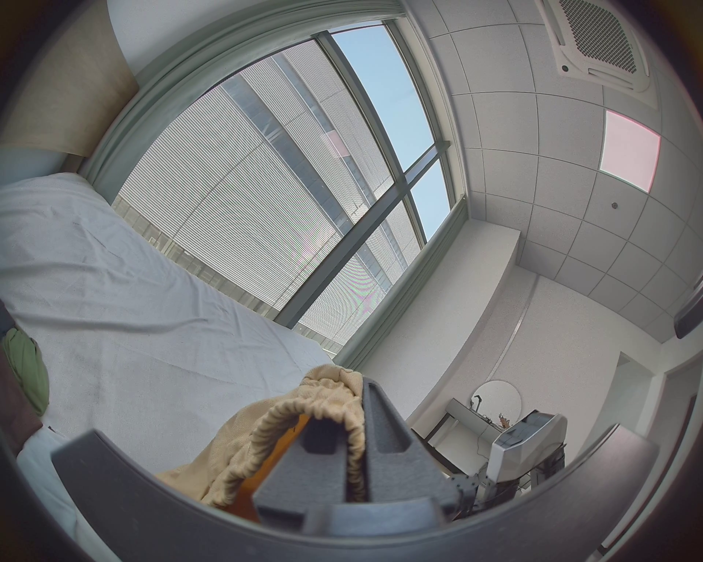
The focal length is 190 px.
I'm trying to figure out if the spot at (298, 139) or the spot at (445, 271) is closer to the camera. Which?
spot at (298, 139)

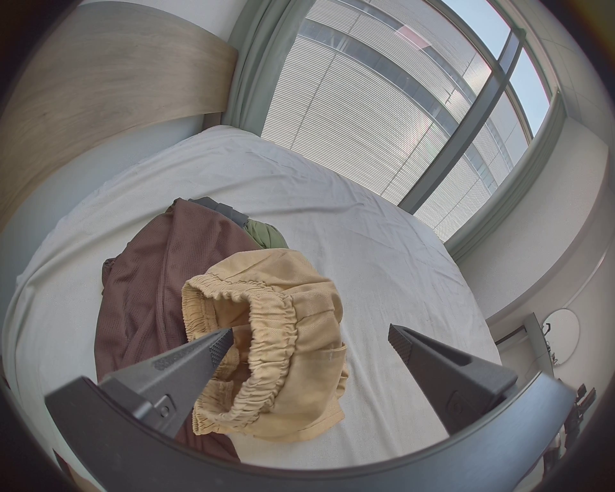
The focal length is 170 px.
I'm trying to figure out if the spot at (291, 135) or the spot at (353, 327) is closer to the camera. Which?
spot at (353, 327)

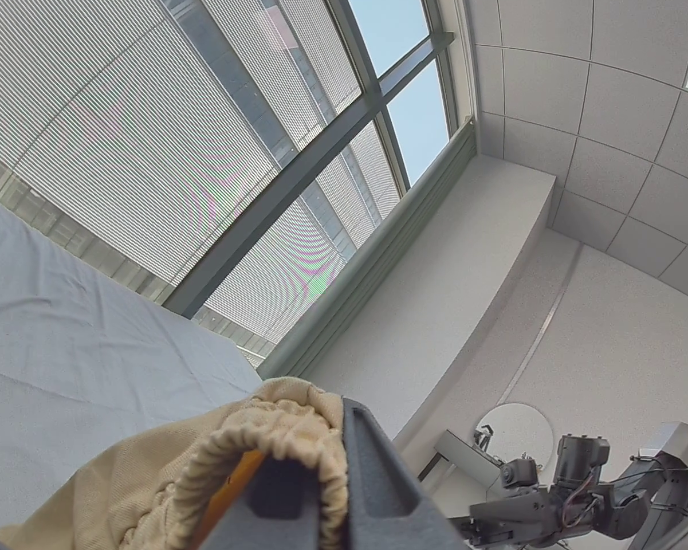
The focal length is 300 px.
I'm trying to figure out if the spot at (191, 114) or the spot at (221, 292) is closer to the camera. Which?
spot at (191, 114)

